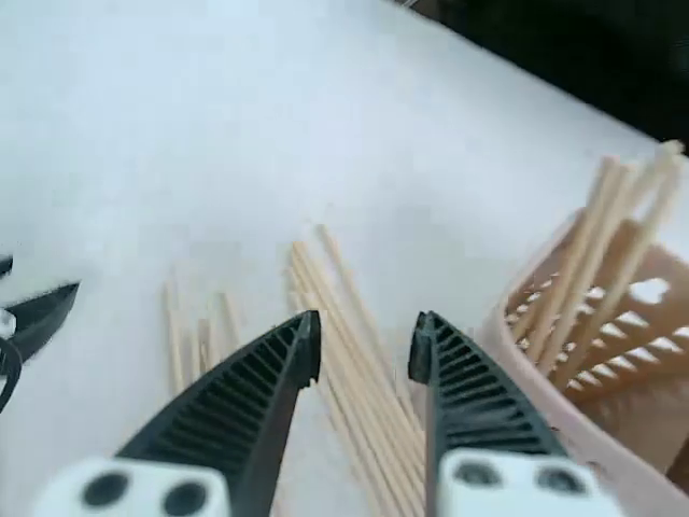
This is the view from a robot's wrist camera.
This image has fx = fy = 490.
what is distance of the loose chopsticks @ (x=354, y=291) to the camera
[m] 0.335
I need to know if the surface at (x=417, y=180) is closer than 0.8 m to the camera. yes
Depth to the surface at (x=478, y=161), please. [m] 0.399
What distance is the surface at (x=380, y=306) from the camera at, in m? 0.334
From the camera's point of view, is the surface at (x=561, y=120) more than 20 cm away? yes
